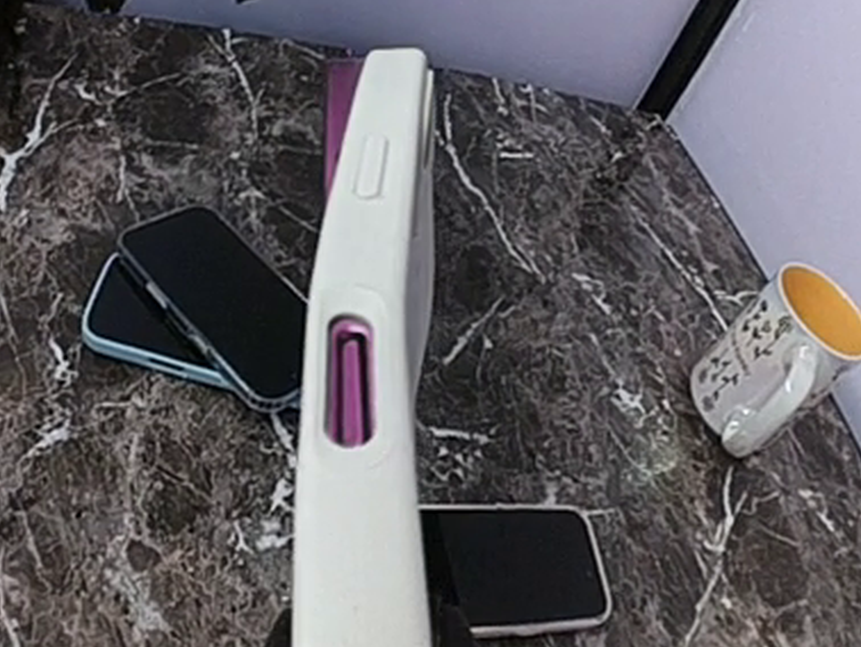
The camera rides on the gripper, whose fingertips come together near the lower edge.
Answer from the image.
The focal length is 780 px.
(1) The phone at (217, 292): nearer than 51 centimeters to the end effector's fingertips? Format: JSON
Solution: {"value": true}
